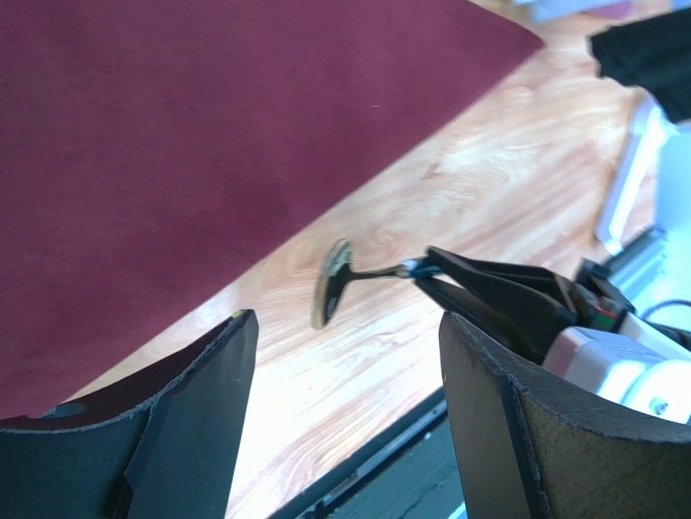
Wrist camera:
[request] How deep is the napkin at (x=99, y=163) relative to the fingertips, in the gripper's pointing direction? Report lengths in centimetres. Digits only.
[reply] 9.9
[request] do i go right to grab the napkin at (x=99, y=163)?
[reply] No.
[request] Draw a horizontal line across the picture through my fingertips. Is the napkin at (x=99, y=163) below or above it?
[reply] Above.
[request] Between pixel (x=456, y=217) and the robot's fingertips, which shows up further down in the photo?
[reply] The robot's fingertips.
